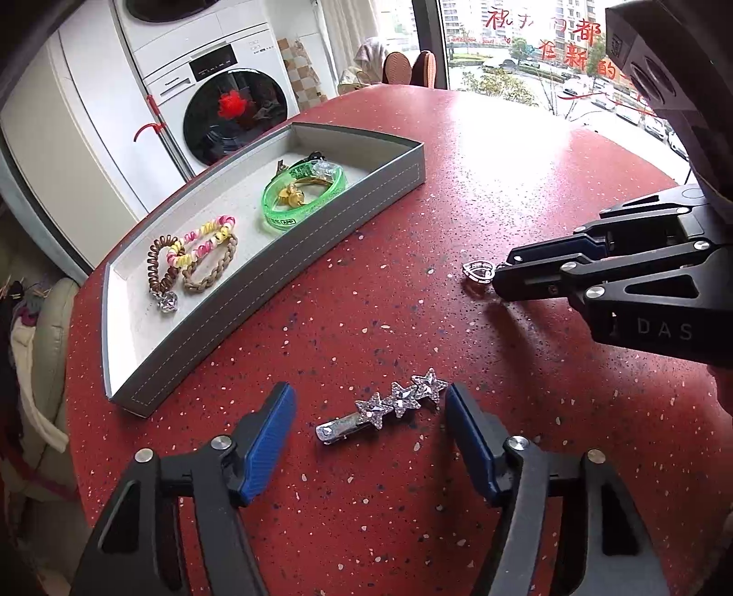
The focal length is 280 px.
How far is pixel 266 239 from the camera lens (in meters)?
0.208

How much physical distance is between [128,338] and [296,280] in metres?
0.172

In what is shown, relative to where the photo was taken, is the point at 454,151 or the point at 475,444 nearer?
the point at 475,444

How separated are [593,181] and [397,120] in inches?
10.28

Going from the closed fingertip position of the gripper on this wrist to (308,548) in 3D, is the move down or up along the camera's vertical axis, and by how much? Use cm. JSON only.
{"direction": "down", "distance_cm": 7.3}

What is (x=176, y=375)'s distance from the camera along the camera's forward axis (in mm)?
147

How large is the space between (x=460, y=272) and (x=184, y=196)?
304mm

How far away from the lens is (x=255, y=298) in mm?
166

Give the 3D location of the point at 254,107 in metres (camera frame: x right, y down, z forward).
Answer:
(-0.514, -0.921, 0.941)

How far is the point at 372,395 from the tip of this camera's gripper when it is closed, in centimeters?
0.5

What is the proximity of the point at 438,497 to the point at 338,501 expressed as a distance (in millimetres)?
44

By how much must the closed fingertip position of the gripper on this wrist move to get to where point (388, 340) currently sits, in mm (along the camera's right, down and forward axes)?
(10, -21, 16)

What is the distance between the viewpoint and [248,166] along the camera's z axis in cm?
28.9

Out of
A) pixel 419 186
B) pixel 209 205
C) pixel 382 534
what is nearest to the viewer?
pixel 382 534

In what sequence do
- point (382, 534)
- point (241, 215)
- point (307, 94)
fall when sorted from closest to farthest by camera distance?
point (382, 534)
point (241, 215)
point (307, 94)

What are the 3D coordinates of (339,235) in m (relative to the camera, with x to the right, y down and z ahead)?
(-0.020, -0.053, 0.188)

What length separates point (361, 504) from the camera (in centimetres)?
10.4

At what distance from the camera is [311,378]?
0.467 feet

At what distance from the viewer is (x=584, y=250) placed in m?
0.109

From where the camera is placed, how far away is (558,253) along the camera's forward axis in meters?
0.120

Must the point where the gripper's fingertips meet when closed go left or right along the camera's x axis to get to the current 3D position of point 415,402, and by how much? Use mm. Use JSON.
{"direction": "right", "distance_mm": 21}

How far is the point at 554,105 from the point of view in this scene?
2.860m

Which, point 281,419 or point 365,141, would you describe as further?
point 365,141

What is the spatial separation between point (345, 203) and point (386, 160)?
9.5cm

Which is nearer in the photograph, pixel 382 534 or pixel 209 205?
pixel 382 534

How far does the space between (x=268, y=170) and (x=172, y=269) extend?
168 mm

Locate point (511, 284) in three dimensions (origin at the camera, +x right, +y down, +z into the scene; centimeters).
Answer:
(7.1, -1.4, 12.8)
